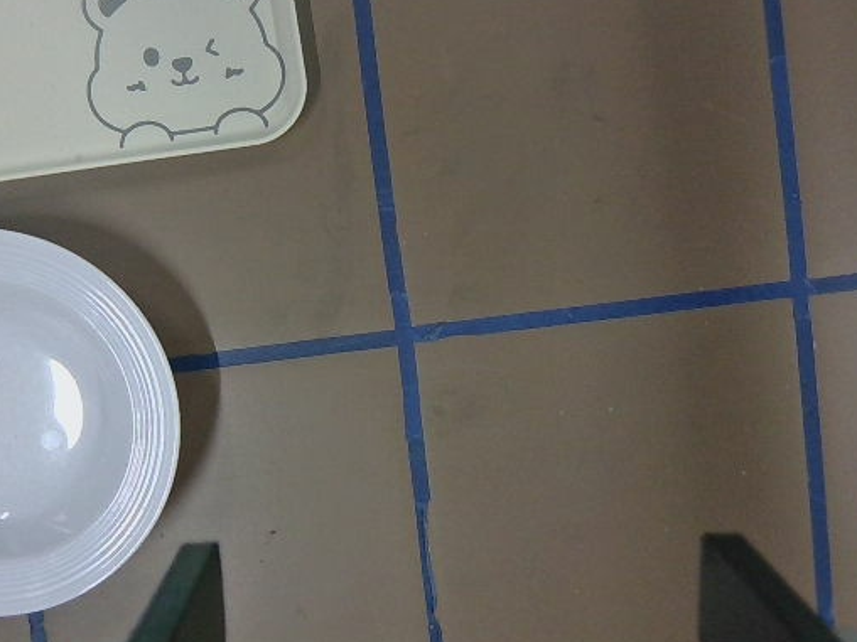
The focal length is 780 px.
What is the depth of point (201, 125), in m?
0.46
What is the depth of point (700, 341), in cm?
47.2
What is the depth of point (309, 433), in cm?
47.8
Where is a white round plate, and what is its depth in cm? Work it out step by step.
Location: (17, 425)
Edge pixels: (16, 235), (16, 612)
Size in the image = 612 - 235 = 377 px
Actual size ≈ 22.2 cm
Distance = focal length · actual size / size in the image = 780 · 22.2 / 377 = 45.9 cm
